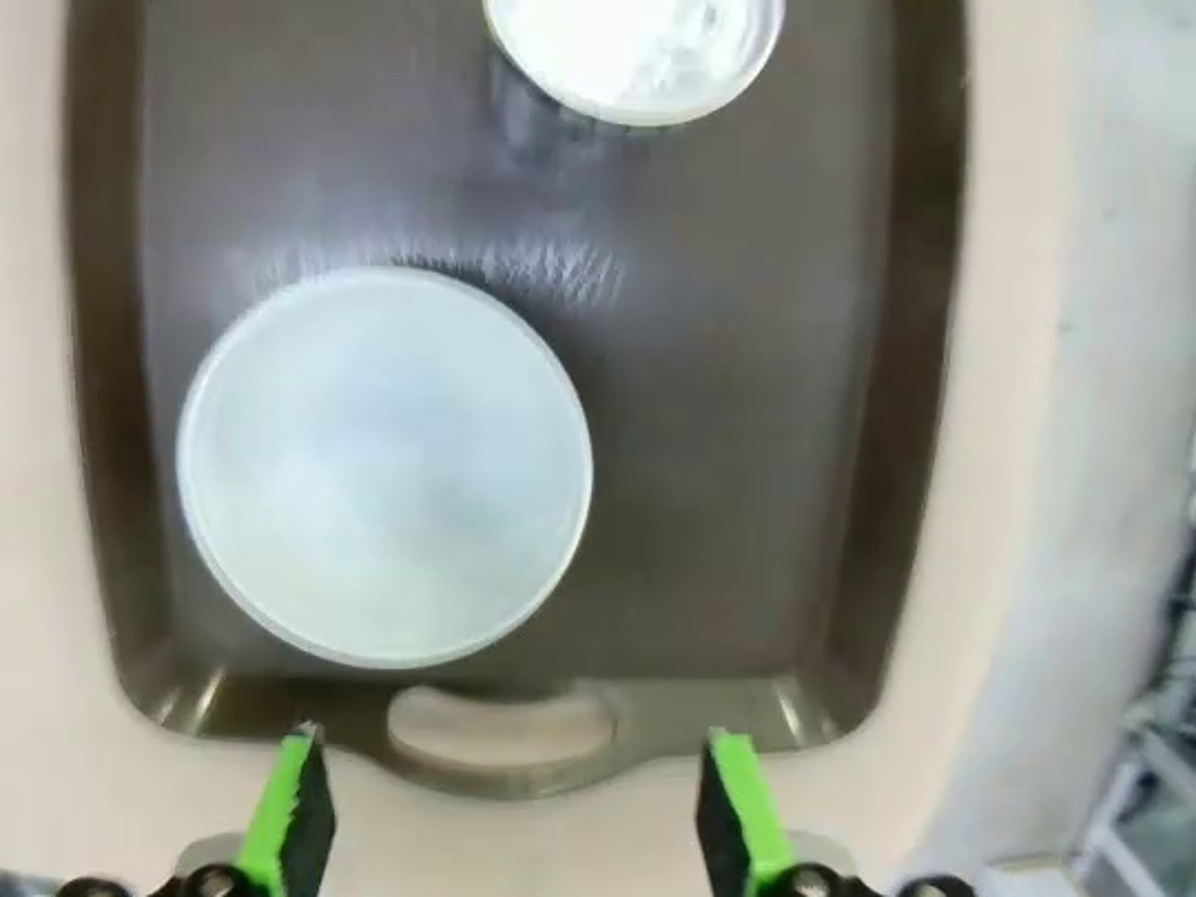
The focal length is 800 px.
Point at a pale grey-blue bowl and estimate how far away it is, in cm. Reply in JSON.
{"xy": [384, 468], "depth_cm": 26.7}
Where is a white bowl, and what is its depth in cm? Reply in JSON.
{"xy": [632, 45], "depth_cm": 21.3}
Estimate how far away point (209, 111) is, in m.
0.222
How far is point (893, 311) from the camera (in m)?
0.245
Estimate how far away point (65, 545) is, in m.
0.284
